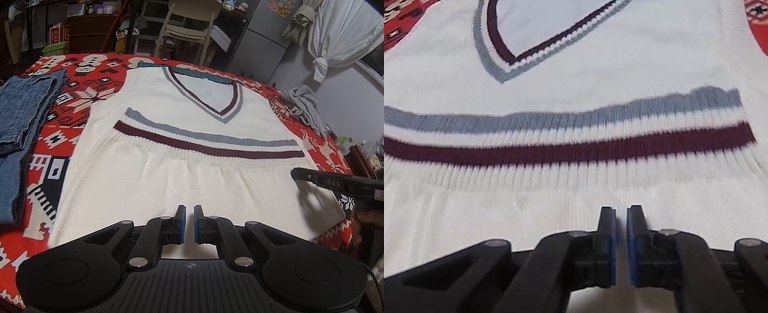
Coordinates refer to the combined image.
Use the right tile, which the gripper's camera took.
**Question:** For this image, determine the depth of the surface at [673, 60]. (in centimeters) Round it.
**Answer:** about 24 centimeters

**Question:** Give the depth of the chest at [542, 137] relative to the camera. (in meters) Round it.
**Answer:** about 0.22 meters

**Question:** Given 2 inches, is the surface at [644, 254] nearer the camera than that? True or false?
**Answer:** false

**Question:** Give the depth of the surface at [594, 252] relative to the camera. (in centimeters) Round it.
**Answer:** about 10 centimeters

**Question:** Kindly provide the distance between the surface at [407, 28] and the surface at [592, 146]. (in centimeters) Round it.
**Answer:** about 35 centimeters

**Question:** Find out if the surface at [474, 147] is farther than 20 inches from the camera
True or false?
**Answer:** false

